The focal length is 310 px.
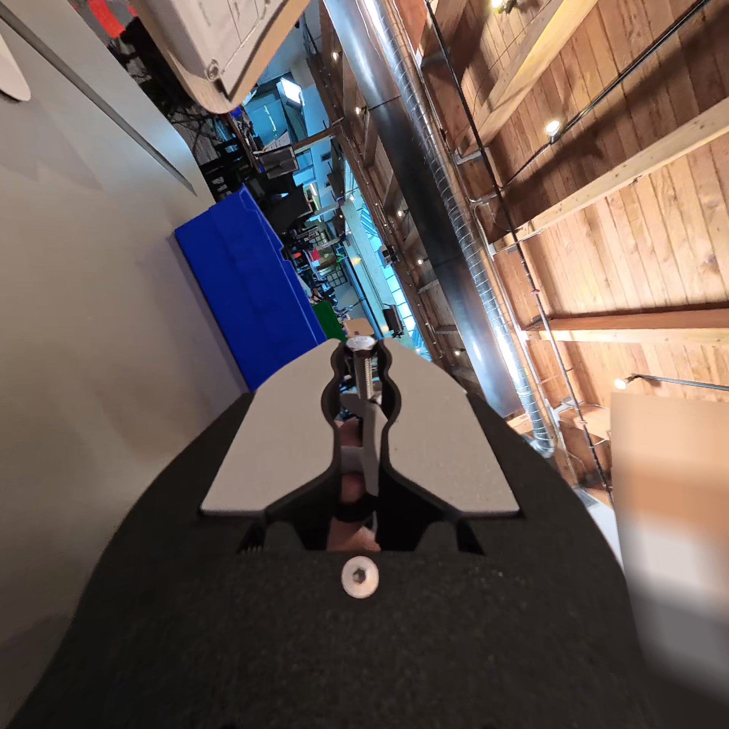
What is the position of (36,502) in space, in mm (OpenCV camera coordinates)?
(-130, 55, 121)

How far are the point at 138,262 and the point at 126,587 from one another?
0.299m

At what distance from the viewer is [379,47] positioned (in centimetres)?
387.3

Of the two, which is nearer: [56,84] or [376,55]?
[56,84]

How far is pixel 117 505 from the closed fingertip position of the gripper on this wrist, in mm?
147

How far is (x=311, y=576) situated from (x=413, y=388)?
5.9 cm

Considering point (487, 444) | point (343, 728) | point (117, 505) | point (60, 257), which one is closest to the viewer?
point (343, 728)

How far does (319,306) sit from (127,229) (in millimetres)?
1540

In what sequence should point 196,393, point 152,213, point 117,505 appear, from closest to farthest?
point 117,505 < point 196,393 < point 152,213

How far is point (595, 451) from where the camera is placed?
3.756m

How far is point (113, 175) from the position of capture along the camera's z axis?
0.970 ft

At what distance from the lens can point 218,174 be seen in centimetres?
346.8

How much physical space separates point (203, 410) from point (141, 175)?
0.300 m

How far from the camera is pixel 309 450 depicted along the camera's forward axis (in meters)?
0.075

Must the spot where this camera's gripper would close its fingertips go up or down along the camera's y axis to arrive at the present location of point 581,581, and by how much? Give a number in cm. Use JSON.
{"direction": "down", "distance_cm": 4.7}

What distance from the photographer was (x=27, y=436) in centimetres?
12.8

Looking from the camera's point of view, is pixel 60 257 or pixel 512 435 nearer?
pixel 512 435

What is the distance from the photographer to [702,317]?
2243 mm

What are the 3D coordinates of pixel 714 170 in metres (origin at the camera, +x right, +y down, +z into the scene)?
(2.256, -1.251, 1.970)

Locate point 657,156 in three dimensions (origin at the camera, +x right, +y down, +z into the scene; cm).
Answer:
(183.1, -129.9, 191.2)

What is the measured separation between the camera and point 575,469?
4.175 meters

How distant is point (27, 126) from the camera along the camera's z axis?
210 mm

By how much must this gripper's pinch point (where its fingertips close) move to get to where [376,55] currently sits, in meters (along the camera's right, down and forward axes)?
(0.153, -3.934, 3.757)

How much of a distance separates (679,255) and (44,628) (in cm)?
353.5

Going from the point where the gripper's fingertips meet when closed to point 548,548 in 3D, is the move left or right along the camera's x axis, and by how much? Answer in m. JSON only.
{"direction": "right", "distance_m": 0.035}

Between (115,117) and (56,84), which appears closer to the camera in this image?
(56,84)

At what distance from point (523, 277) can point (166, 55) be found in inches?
178.64
